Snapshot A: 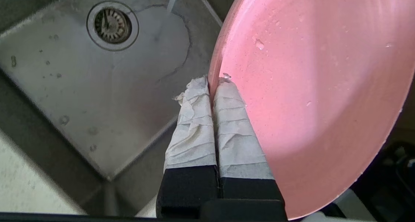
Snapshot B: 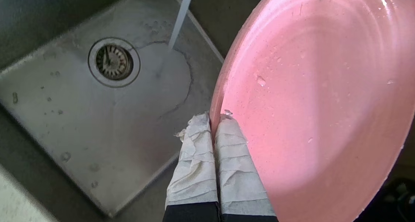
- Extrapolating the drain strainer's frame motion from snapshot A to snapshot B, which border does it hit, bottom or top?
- bottom
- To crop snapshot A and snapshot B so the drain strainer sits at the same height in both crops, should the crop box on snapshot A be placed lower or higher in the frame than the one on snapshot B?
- higher
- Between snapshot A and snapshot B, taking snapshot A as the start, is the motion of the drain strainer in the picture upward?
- no
